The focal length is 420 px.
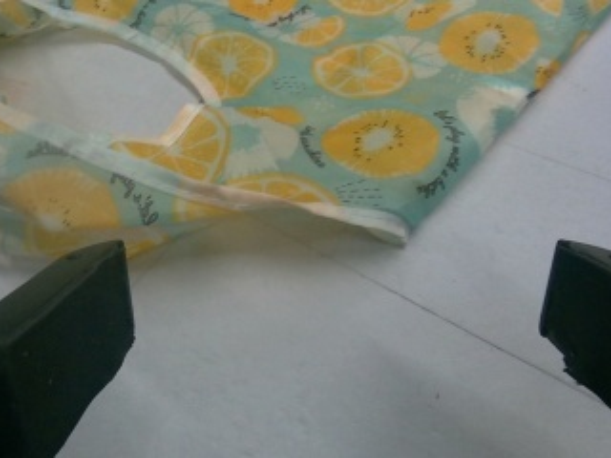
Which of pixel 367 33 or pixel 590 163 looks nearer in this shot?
pixel 590 163

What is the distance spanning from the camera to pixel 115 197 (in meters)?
0.132

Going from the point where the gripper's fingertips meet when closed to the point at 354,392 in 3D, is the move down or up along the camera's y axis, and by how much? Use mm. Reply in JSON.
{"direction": "down", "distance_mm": 45}

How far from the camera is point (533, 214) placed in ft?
0.544

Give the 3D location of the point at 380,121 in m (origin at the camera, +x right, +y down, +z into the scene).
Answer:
(0.033, -0.047, 0.183)

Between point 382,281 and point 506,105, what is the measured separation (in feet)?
0.348

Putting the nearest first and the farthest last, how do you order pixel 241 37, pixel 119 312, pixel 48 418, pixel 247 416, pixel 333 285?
pixel 48 418 → pixel 119 312 → pixel 247 416 → pixel 333 285 → pixel 241 37

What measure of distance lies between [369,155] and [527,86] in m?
0.096

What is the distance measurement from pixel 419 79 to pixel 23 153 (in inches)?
6.75

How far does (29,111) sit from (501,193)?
24.1cm

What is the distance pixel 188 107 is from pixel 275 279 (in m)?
0.083

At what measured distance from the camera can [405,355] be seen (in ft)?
0.450

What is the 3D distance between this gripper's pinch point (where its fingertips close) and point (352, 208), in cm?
3.9

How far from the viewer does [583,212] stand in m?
0.166

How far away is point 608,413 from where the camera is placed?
0.124 meters

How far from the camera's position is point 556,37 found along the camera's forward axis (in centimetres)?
22.0

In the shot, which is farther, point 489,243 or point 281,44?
point 281,44

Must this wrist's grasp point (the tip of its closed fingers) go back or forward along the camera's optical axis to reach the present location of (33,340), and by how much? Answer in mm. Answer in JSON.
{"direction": "back", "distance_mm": 54}

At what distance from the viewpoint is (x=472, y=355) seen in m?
0.136

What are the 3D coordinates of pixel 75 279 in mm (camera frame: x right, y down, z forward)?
(-39, 9, 70)

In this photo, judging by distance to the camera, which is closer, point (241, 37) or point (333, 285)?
point (333, 285)

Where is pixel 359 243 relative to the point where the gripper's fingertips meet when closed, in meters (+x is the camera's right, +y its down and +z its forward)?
(0.014, -0.001, 0.049)

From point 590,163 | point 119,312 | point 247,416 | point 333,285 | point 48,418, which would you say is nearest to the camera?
point 48,418

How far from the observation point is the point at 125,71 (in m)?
0.236

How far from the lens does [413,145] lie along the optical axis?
17.2 centimetres

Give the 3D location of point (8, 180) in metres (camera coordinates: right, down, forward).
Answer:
(-0.097, -0.016, 0.132)

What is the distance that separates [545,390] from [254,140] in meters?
0.134
